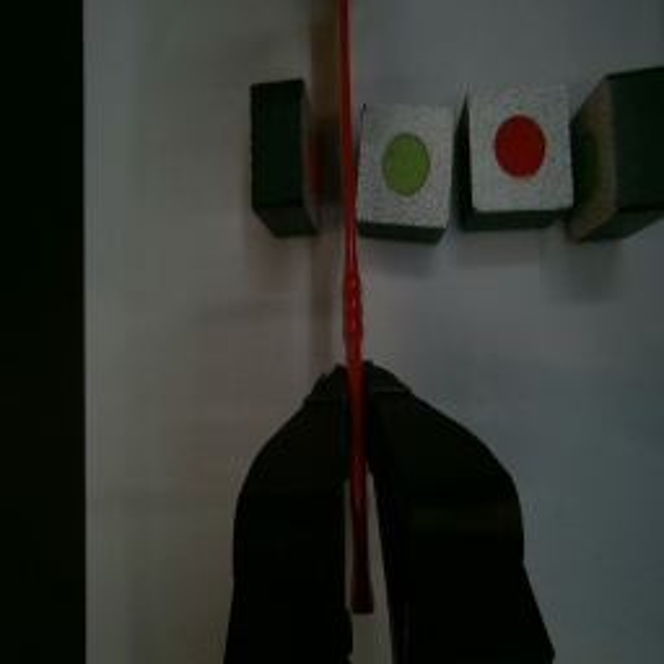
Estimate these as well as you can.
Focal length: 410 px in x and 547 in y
the surface at (226, 66) camera depth: 19.6 cm
depth reading for the surface at (284, 268): 18.7 cm
estimated depth of the surface at (548, 239): 17.3 cm
z offset the surface at (151, 29) from the surface at (571, 136): 4.1 cm
straight-line distance the surface at (102, 265) to the surface at (284, 268): 9.2 cm
the surface at (151, 29)–the surface at (571, 136) distance: 20.0 cm
